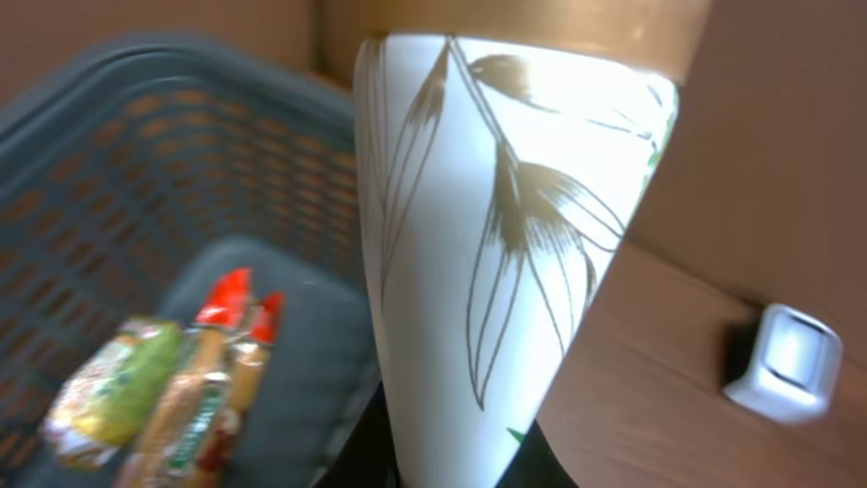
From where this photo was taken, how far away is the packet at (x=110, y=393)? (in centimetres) Depth: 37.9 cm.
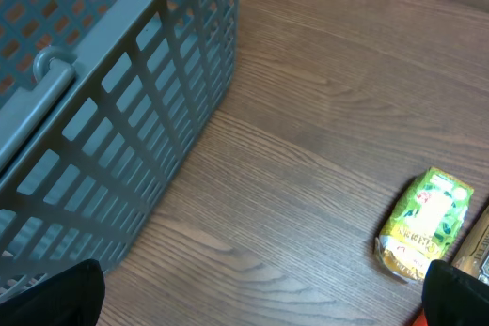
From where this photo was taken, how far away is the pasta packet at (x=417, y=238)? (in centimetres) Depth: 34.5 cm.
